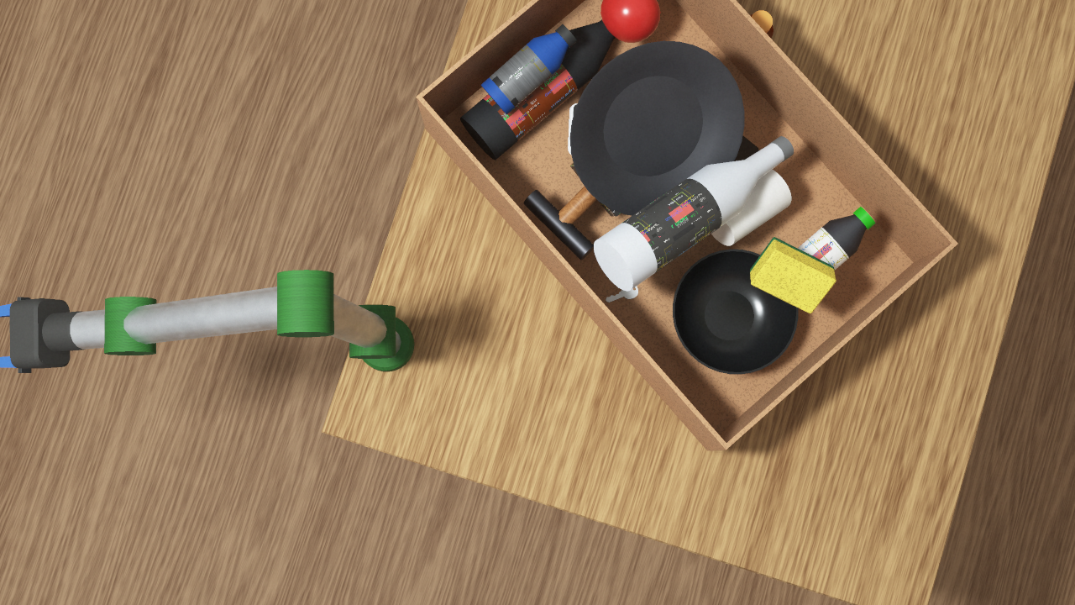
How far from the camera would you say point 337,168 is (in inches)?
107.92

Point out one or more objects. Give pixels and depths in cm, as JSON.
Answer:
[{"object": "key", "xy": [624, 294], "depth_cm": 184.9}, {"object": "bottle", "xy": [528, 69], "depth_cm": 175.0}]

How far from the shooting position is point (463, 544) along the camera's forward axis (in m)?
2.653

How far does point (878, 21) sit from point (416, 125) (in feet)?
3.701

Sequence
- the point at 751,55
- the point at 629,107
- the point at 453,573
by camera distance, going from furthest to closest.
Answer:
1. the point at 453,573
2. the point at 751,55
3. the point at 629,107

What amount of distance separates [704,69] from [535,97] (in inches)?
9.73

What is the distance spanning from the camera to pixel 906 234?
1.805m

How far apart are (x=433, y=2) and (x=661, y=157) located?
3.924 feet

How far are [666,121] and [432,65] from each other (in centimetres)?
114.8

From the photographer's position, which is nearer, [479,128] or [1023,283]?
[479,128]

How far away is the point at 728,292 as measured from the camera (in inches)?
72.83

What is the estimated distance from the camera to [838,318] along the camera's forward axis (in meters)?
1.851

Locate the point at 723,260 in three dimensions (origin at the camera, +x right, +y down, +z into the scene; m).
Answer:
(0.256, -0.057, 1.825)

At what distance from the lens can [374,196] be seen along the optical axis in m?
2.735

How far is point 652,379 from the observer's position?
1.764m

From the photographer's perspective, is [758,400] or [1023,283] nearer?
[758,400]

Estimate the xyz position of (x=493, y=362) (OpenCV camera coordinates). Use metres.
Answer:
(-0.061, 0.083, 1.842)

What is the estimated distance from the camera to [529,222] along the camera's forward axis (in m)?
1.693
